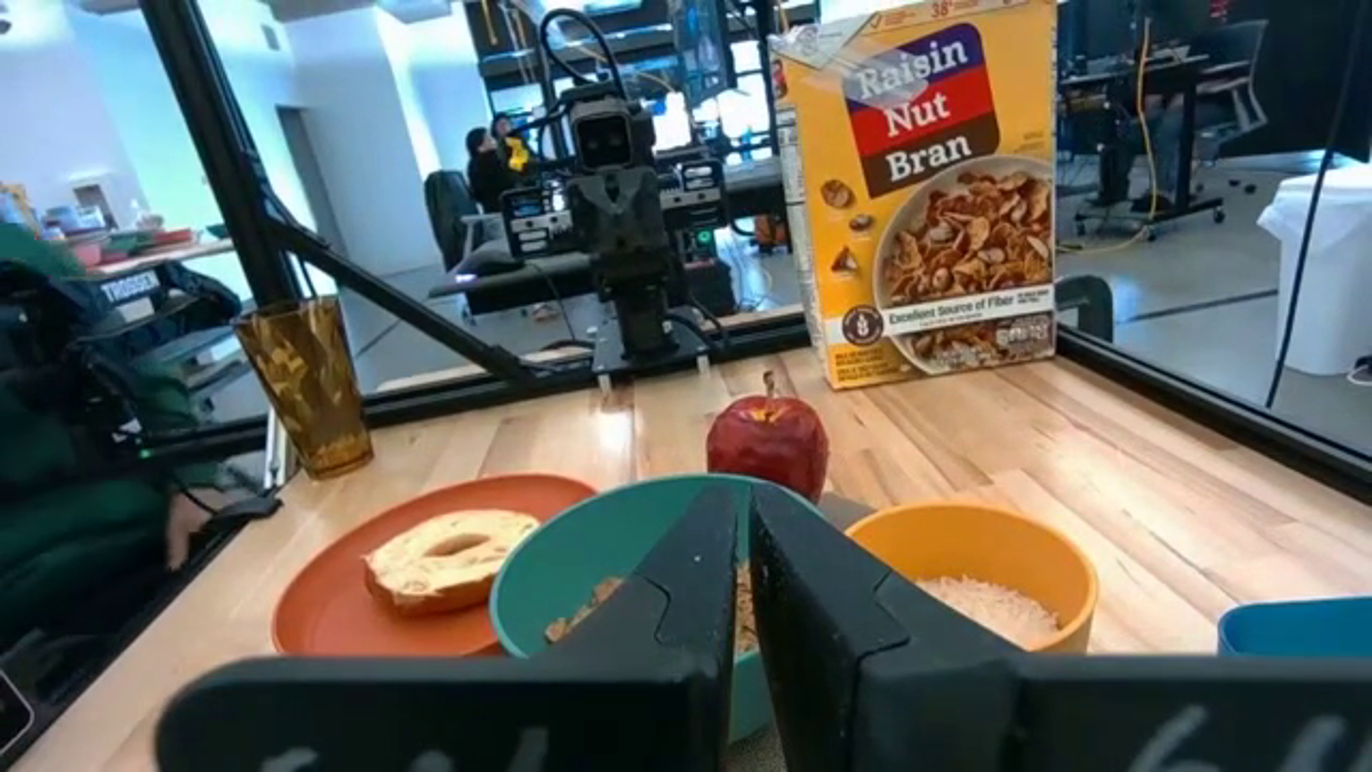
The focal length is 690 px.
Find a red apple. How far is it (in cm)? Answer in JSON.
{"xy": [768, 440], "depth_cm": 38.8}
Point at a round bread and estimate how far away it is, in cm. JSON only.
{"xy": [436, 567], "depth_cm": 41.1}
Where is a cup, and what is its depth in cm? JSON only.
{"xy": [292, 335], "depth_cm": 60.6}
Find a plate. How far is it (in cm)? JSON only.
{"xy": [331, 622], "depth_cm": 39.5}
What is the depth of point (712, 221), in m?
0.589
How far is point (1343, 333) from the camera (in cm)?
217.0
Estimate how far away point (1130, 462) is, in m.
0.438
